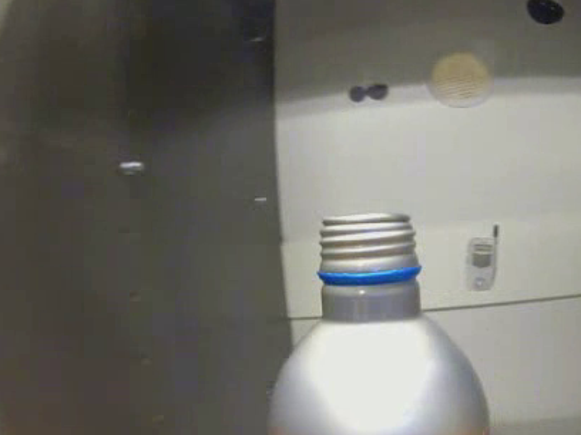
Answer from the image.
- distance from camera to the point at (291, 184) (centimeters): 38
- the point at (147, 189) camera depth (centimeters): 21
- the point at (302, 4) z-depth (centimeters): 41
